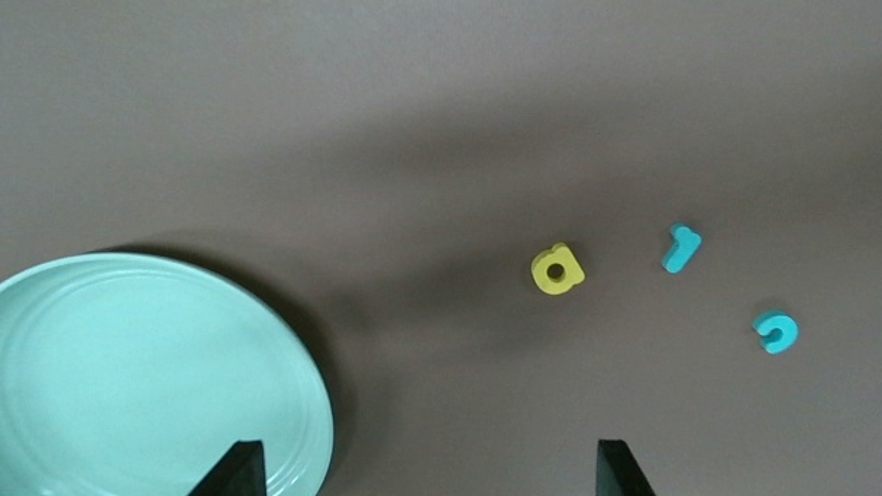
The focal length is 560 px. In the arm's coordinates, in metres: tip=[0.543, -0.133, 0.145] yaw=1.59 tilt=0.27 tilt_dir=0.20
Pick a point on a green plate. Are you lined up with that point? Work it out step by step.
Green plate: pixel (138, 402)
Where the gripper would land: (434, 258)
Error right in the image ≈ -0.172 m
Error up in the image ≈ -0.078 m
Image right, in the arm's axes = (cos(yaw), sin(yaw)) = (cos(1.59), sin(1.59)) = (-0.019, 1.000)
Image up, in the arm's axes = (-sin(yaw), cos(yaw)) = (-1.000, -0.019)
Move = error right × image right + error up × image up = -0.172 × (-0.019, 1.000) + (-0.078) × (-1.000, -0.019) = (0.081, -0.171) m
Target = tip + move = (0.543, -0.133) + (0.081, -0.171) = (0.624, -0.304) m
Distance to move = √(0.081² + (-0.171)²) = 0.189 m
Lined up (within 0.02 m)? 0.189 ≥ 0.02, so no
